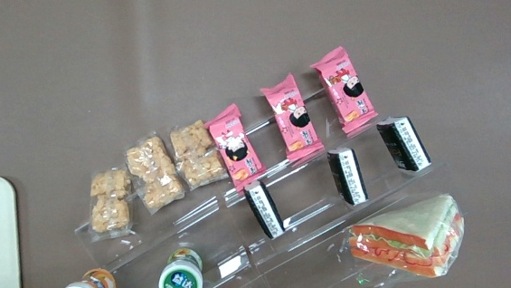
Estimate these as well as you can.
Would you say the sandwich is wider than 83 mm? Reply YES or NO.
YES
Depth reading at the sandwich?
approximately 363 mm
